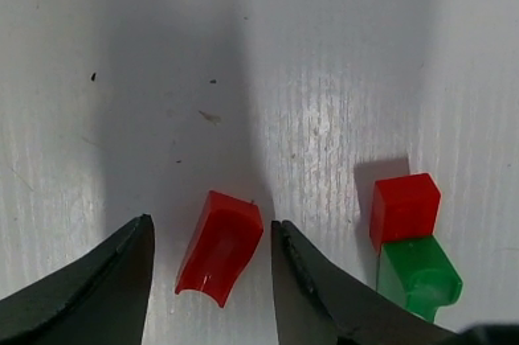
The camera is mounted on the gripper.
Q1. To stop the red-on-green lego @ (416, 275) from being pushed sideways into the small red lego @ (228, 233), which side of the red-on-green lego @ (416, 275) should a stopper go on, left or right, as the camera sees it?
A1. left

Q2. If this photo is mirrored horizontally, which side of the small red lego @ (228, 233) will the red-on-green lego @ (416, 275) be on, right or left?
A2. left

